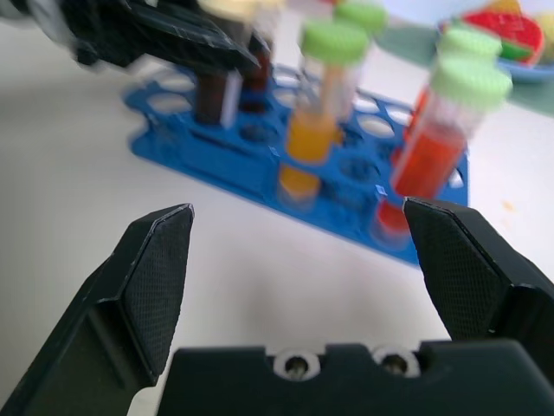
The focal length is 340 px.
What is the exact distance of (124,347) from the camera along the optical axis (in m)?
0.066

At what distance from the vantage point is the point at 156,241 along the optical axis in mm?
76

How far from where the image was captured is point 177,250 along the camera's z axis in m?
0.090

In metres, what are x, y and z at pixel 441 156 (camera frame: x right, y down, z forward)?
(0.087, -0.026, 0.180)

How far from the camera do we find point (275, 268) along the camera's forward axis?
0.206 meters

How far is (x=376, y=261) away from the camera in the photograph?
22.2 cm

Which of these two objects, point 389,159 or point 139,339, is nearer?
point 139,339

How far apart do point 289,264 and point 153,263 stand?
14.2cm

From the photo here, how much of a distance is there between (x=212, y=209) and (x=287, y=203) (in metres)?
0.052

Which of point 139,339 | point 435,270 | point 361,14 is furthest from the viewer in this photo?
point 361,14

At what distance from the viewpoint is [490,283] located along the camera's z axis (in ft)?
0.214

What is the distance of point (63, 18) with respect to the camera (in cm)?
17.0

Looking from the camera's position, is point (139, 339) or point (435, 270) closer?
point (139, 339)

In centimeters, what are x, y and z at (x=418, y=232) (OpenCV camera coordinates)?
(4.0, 0.7, 9.5)

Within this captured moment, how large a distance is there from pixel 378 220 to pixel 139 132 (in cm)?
19.3

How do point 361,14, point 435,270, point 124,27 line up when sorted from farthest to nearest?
point 361,14 > point 124,27 > point 435,270

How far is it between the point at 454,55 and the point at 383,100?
0.097 meters

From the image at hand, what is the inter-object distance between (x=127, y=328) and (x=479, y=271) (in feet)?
0.227

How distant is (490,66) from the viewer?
0.166 m

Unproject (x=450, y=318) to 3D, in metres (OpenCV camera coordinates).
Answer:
(0.041, 0.026, 0.080)

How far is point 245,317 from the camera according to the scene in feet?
0.585

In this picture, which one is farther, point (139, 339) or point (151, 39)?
point (151, 39)

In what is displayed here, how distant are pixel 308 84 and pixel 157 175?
0.131 metres
